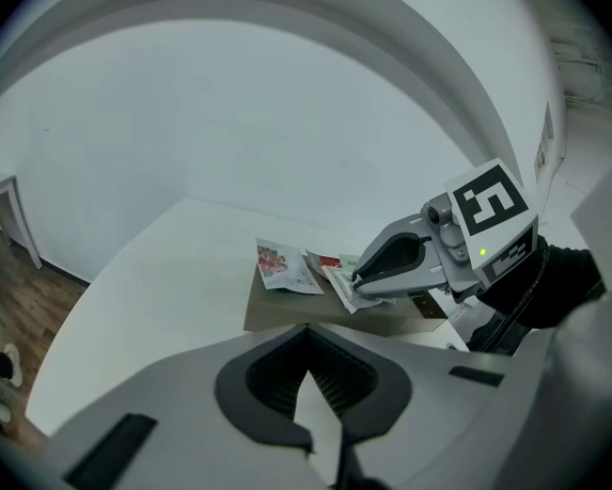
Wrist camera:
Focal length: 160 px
1. camera to the spot at <379, 323> distance pls
I need it in centimetres. Round it. Tell me briefly.
The spot at <379, 323> sits about 22 centimetres away.
2. If I'm looking through this camera, how far away is the tray seen at <273, 310>, in centimetres? Round it. Tell me briefly.
Approximately 17 centimetres.
3. Assess if the spot at <294, 104> is at a larger distance from the camera than the spot at <350, 214>. Write 1 for yes and 0 for no.
0
